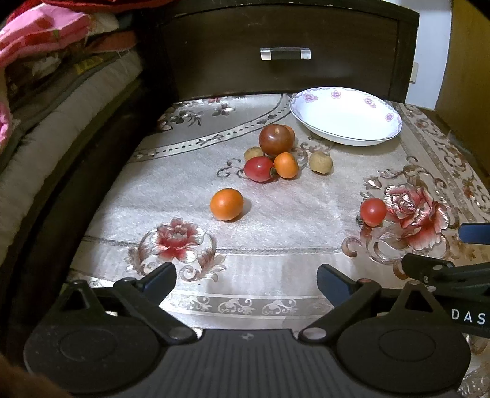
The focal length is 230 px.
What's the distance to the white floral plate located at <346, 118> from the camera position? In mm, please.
329
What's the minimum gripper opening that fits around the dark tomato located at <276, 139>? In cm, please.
4.3
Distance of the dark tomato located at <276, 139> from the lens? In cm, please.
25.1
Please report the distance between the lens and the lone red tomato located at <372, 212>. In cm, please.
19.4
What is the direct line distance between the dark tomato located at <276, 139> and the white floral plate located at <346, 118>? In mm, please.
169
